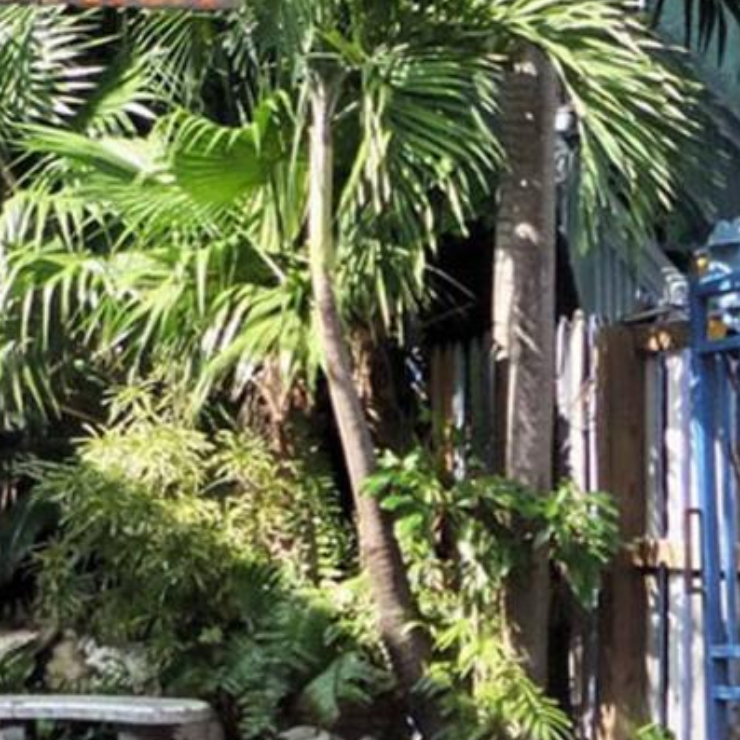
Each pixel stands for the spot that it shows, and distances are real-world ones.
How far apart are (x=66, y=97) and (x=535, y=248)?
2712mm

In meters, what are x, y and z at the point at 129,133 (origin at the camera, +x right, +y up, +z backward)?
(-1.23, 1.21, -14.33)

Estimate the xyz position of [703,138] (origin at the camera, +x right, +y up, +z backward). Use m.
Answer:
(1.70, 1.18, -14.26)

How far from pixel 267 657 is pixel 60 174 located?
2672 mm

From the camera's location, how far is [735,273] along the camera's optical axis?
12.1 metres

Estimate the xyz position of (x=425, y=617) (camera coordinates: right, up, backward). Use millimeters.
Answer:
(264, -1172, -13315)

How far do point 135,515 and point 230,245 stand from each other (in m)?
1.44

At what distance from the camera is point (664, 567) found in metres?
12.9

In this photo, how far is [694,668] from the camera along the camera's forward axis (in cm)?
1262

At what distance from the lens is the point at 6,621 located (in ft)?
50.1

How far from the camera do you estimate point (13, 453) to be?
49.6 ft

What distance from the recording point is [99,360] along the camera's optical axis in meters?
14.1

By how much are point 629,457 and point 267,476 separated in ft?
6.15

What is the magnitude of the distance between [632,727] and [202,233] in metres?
3.07

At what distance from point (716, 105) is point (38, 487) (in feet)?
16.6

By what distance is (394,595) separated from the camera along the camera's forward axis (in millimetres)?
13178

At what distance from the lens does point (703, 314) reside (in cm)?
1239

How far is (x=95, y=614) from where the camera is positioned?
14.3m

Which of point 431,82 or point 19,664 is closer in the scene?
point 431,82
